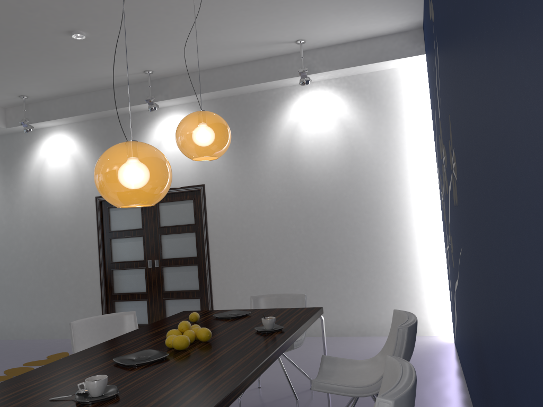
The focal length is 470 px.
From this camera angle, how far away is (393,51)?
5.39 m

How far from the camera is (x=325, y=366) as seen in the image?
2.95 meters

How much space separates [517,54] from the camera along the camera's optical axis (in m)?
1.06

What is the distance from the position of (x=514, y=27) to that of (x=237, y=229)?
5.29 metres

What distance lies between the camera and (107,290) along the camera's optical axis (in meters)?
6.80

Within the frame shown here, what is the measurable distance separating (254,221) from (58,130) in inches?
136

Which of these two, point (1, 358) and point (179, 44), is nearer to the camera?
point (179, 44)

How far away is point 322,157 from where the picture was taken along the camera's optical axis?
19.4ft

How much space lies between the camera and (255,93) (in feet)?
20.3

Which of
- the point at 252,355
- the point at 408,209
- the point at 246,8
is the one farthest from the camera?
the point at 408,209

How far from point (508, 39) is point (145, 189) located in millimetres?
1534

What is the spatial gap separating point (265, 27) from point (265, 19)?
0.17 metres

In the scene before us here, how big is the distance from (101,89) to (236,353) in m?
5.33

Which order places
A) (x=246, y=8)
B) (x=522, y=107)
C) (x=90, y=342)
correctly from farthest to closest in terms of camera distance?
(x=246, y=8) → (x=90, y=342) → (x=522, y=107)

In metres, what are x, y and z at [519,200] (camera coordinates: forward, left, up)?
(1.19, -0.63, 0.01)

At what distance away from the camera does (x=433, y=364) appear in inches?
172

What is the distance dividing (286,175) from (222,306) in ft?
6.31

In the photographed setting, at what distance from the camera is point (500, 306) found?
1.65m

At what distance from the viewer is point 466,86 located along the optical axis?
201 cm

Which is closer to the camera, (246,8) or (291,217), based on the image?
(246,8)

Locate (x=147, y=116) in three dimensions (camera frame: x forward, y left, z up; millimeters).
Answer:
(6678, 1766, 1231)

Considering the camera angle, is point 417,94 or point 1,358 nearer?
point 417,94

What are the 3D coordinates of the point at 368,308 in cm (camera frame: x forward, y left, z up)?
(567, -117, -126)
